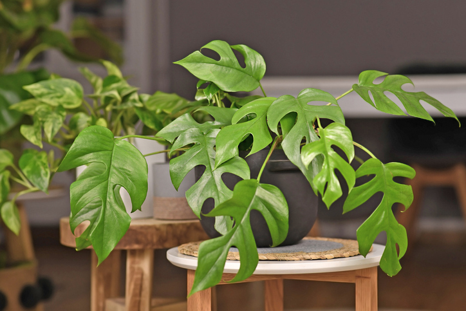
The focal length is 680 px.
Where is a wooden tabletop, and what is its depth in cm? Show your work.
Pixel: (143, 234)
Opposite edges: (60, 234), (205, 234)
Span in pixels = 205 − 60 = 145 px
True span ≈ 25.4 cm
Distance = focal length × true span ÷ span in pixels = 680 × 25.4 ÷ 145 = 119.1 cm
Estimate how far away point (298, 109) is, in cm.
92.1
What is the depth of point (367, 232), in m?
0.91
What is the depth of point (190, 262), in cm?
95.0
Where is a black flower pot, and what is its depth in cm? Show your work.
Pixel: (288, 188)
Opposite edges: (195, 178), (316, 202)
Span in pixels = √((316 − 195)² + (202 − 178)²) = 123 px
True span ≈ 18.4 cm
Distance = focal length × true span ÷ span in pixels = 680 × 18.4 ÷ 123 = 101.7 cm
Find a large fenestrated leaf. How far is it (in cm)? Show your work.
Pixel: (104, 186)
Opposite edges: (102, 261), (105, 128)
Span in pixels = √((105 − 102)² + (261 − 128)²) = 133 px
True span ≈ 18.0 cm
Distance = focal length × true span ÷ span in pixels = 680 × 18.0 ÷ 133 = 92.0 cm
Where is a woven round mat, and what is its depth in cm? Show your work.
Pixel: (292, 250)
Opposite edges: (178, 250), (371, 248)
Span in pixels = √((371 − 178)² + (250 − 248)²) = 193 px
True span ≈ 28.5 cm
Distance = focal length × true span ÷ span in pixels = 680 × 28.5 ÷ 193 = 100.4 cm
